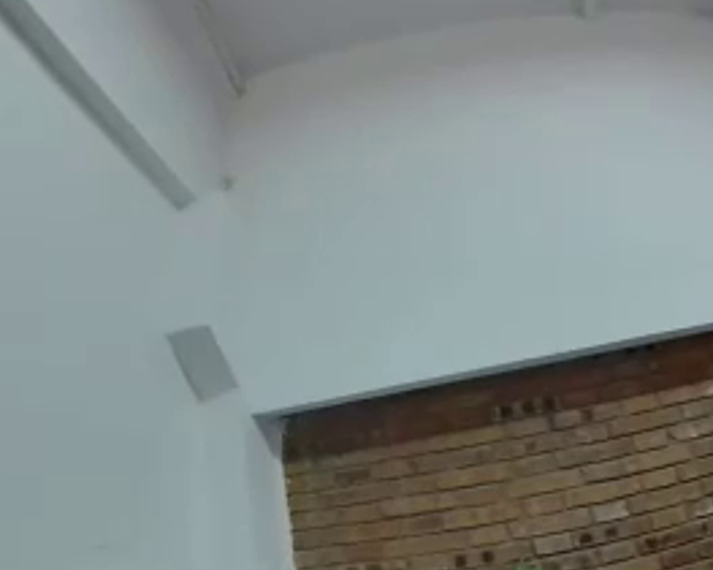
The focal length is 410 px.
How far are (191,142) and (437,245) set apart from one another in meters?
0.965

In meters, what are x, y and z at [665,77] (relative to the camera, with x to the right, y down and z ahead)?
(1.309, -0.992, 1.500)

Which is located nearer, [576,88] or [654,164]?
[654,164]

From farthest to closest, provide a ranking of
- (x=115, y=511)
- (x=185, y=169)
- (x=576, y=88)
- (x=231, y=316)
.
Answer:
1. (x=576, y=88)
2. (x=185, y=169)
3. (x=231, y=316)
4. (x=115, y=511)

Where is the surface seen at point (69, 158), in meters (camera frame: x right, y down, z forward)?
(-0.709, -0.342, 0.937)

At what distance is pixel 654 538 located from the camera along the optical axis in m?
0.827

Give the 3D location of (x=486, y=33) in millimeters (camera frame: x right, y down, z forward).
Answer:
(591, -1234, 1851)

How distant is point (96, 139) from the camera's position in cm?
106.0

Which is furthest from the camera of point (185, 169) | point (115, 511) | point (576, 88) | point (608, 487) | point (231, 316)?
point (576, 88)

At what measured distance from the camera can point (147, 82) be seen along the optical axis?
126.9 centimetres

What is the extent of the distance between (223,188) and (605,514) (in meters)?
1.709

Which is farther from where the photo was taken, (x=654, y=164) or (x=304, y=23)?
(x=304, y=23)

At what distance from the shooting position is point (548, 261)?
118.6cm

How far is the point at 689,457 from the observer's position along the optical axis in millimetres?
913

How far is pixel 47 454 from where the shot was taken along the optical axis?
0.631 meters

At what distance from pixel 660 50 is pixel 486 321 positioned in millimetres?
1700

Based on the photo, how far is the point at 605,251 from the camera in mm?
1160

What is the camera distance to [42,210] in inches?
32.04

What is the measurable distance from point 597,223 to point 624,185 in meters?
0.211

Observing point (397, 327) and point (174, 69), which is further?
point (174, 69)

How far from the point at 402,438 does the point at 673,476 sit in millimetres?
845

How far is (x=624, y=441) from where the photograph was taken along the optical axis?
3.267 feet

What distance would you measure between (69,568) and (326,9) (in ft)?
7.339
